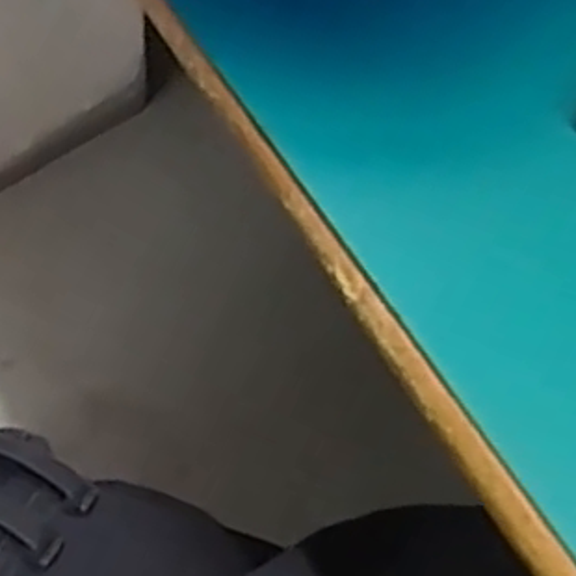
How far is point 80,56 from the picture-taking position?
1.168 meters

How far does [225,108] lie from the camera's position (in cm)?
20.8

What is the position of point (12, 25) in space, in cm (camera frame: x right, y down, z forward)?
(-30.3, -28.7, 117.9)

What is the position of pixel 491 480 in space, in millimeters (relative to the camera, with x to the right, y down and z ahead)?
(33, 31, 168)

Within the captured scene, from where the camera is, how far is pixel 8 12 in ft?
3.848

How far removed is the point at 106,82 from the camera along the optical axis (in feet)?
3.822

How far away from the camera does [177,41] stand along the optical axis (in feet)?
0.717

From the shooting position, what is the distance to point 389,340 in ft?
0.596

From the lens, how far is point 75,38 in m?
1.160

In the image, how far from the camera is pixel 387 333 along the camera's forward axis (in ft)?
0.595

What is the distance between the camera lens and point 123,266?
1.223m
